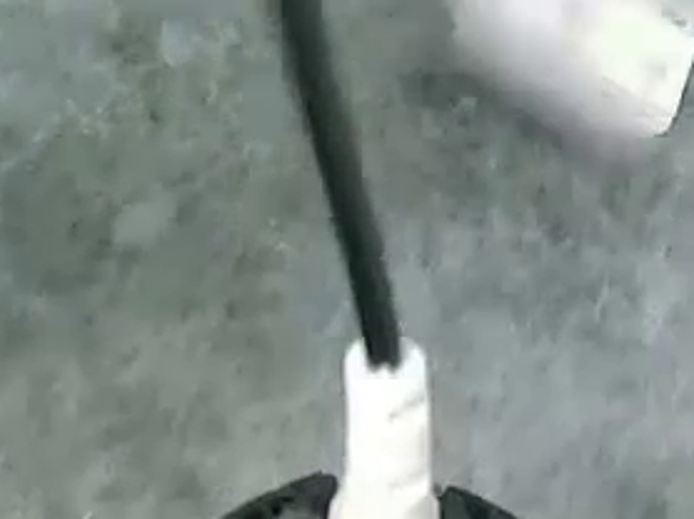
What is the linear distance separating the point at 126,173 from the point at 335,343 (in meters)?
0.053

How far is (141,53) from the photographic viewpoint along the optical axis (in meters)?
0.234

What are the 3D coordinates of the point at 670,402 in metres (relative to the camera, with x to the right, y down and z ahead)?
(0.071, 0.032, 0.242)

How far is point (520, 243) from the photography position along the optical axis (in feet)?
0.793

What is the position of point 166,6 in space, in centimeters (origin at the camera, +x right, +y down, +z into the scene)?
(-3.6, -5.1, 23.6)

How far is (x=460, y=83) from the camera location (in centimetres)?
24.6

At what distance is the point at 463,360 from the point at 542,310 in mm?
21

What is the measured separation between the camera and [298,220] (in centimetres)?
23.4

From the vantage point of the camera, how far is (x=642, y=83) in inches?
9.16

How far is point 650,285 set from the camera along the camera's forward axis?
0.246 m

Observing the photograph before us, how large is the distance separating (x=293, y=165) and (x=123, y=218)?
0.116ft

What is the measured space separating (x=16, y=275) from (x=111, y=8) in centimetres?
5.7

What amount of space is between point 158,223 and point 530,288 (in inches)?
3.09

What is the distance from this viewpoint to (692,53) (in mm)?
238

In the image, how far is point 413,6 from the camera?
0.247 m

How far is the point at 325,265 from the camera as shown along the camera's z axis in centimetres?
23.3

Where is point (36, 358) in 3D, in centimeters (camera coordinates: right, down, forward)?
(-5.9, 1.9, 22.0)

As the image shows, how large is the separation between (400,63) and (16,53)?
0.250 ft
